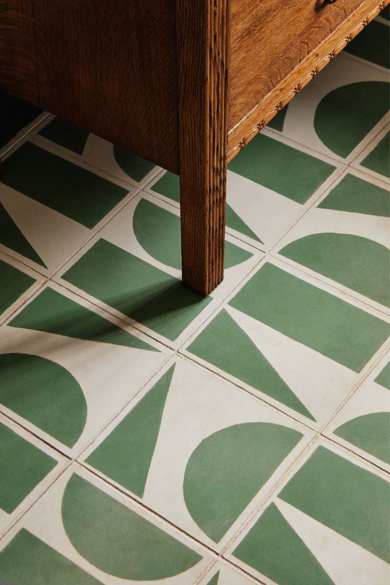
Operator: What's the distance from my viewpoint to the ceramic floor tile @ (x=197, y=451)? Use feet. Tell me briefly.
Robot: 4.4 feet or so.
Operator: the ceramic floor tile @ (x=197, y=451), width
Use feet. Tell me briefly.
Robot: About 0.6 feet, judging by the image.
